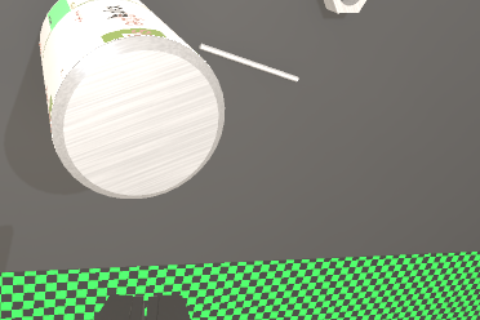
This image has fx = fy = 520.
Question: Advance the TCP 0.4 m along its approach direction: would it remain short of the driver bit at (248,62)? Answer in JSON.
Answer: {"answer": false}

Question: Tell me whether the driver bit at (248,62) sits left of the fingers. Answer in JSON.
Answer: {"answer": false}

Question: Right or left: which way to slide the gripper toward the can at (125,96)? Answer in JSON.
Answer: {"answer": "left"}

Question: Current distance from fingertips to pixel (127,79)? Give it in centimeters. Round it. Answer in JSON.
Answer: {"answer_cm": 10}

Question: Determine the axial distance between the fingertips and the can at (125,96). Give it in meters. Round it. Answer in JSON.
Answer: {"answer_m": 0.09}

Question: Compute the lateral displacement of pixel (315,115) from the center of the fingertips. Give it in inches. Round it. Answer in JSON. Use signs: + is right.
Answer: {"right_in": 4}

